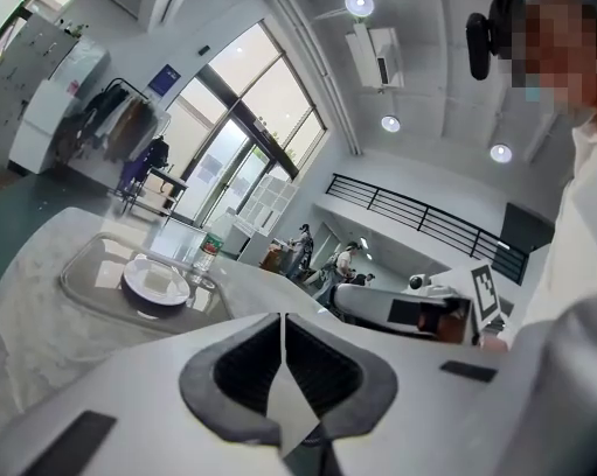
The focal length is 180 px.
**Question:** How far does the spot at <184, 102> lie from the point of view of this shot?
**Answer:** approximately 214 cm

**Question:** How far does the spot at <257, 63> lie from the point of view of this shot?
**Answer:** approximately 259 cm

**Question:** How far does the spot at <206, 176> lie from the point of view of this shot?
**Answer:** approximately 308 cm

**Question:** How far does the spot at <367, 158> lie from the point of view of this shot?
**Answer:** approximately 536 cm

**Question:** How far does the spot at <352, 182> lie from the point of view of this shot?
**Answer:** approximately 535 cm

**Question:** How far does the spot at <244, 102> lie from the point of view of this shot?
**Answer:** approximately 288 cm

